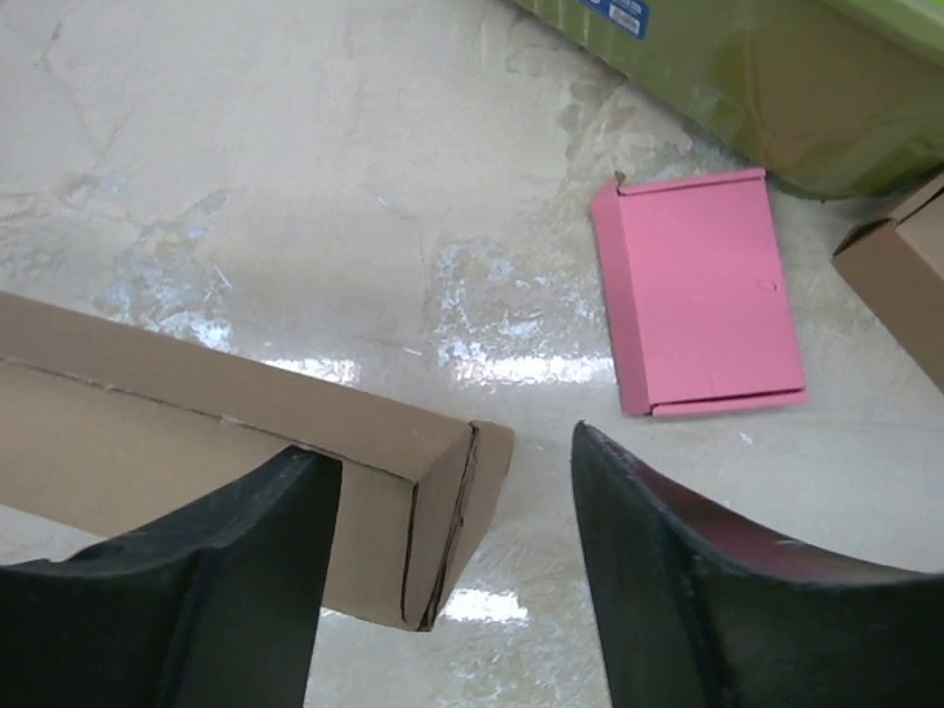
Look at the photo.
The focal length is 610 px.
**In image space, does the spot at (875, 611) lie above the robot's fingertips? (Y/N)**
N.

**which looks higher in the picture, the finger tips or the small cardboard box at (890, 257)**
The small cardboard box at (890, 257).

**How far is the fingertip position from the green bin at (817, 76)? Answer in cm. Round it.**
22 cm.

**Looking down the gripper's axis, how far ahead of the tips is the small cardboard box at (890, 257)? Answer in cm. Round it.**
15 cm.

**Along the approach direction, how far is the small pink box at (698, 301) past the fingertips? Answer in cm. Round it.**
15 cm.

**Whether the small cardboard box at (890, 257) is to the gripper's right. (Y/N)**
Y.

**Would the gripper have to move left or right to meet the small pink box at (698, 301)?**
Right.

